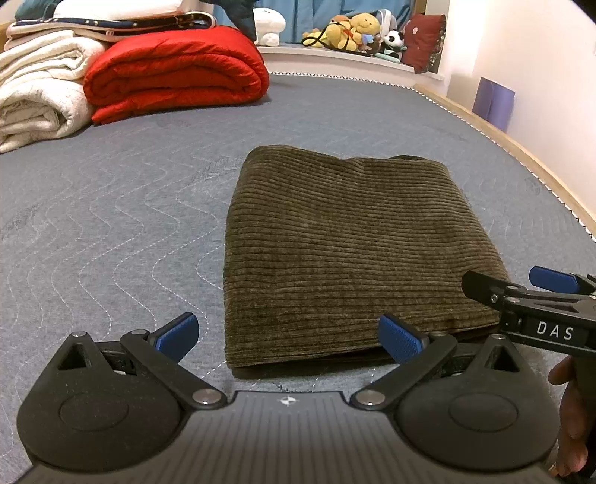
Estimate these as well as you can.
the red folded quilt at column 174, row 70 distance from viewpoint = 24.5 inches
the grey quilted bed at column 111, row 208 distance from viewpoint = 14.5 inches
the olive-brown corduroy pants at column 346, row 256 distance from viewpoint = 9.6 inches
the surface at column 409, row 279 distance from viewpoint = 9.2 inches
